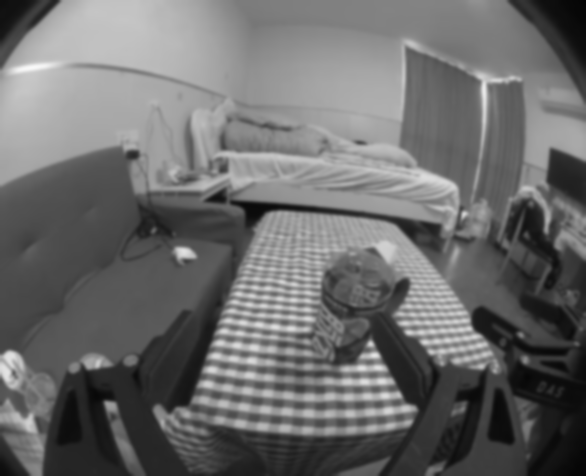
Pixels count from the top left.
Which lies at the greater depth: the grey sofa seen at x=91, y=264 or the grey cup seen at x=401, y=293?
grey sofa
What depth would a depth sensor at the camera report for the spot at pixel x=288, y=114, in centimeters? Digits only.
258.1
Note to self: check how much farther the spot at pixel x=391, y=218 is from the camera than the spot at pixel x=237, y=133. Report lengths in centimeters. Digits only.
30.6
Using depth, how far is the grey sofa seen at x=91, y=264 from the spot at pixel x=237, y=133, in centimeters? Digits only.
146.3
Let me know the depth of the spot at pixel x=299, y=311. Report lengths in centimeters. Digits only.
29.6
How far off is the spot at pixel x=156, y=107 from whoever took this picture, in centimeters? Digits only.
98.9
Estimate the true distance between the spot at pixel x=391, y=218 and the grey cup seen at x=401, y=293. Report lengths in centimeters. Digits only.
187.3
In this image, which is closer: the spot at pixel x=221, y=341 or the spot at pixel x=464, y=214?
spot at pixel x=221, y=341
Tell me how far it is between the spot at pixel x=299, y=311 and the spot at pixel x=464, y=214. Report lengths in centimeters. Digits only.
367.0
